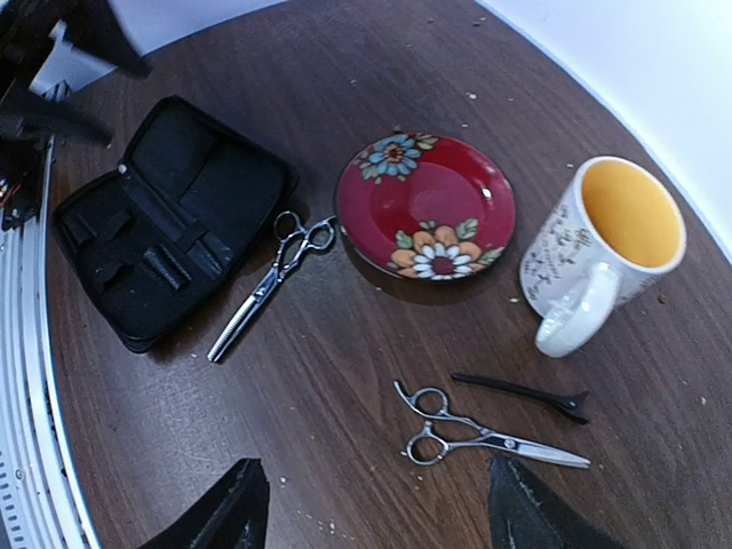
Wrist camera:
Q: For this image, is the camera closer to the spot at (x=353, y=515) or not, when compared with the spot at (x=56, y=204)? (yes/no)
A: yes
Q: I'd like the distance from the camera to the spot at (x=317, y=486). Report lengths in meters.
A: 0.249
Q: depth from camera for the spot at (x=305, y=185)
Report lengths in meters.
A: 0.357
Q: Tell me the distance from the camera to the spot at (x=682, y=70). Report lengths in meters.
A: 0.305
Q: What's the depth of the spot at (x=659, y=378) in this frame? Report lengths in meters.
A: 0.273
Q: Can you tell how far the spot at (x=195, y=325) is from the camera? Report lengths in meters.
A: 0.300
Q: distance from the spot at (x=682, y=70) to the spot at (x=317, y=486)? Report lengths in meters.
A: 0.559
